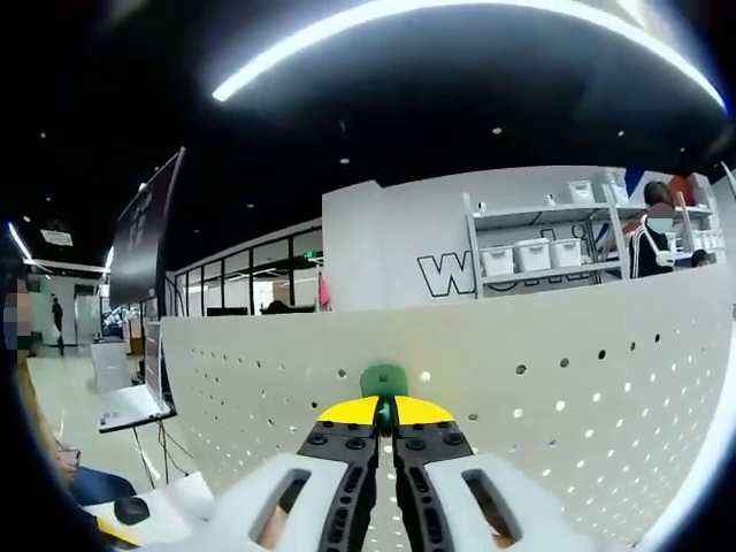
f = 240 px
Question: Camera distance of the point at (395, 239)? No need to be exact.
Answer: 2.8 meters

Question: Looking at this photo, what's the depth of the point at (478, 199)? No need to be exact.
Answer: 2.5 meters

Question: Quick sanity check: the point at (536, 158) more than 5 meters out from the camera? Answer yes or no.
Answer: No

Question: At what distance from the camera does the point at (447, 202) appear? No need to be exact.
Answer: 2.6 meters

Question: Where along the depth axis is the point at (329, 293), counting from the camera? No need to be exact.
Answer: 2.8 meters

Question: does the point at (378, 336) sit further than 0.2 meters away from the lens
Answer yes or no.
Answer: No

